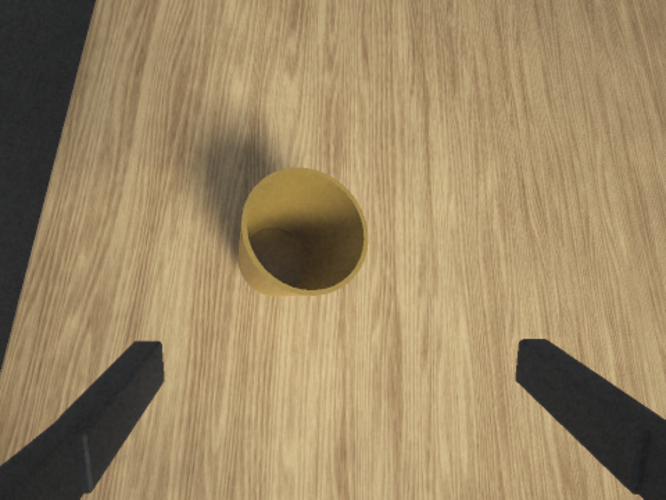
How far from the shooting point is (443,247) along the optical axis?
0.37m

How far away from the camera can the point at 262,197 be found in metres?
0.25

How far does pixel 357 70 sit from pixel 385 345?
25.1cm

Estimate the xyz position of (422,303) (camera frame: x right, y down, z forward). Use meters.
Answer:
(0.072, 0.044, 0.345)

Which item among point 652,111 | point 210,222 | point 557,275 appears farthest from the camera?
point 652,111

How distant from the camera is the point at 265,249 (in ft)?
0.98

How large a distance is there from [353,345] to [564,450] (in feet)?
0.68

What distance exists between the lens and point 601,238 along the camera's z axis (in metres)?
0.45

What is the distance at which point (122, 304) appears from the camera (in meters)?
0.25

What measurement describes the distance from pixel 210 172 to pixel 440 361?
0.23 meters

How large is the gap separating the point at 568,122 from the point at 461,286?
0.856ft

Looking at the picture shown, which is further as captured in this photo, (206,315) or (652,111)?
(652,111)

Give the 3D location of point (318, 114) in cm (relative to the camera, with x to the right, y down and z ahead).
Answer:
(-1.4, -11.7, 35.5)

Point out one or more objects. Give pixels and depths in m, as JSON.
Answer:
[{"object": "cup", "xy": [301, 235], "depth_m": 0.305}]

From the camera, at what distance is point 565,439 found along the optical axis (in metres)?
0.36

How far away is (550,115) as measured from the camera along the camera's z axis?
477 millimetres

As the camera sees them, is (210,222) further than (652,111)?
No

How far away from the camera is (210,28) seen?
0.34m
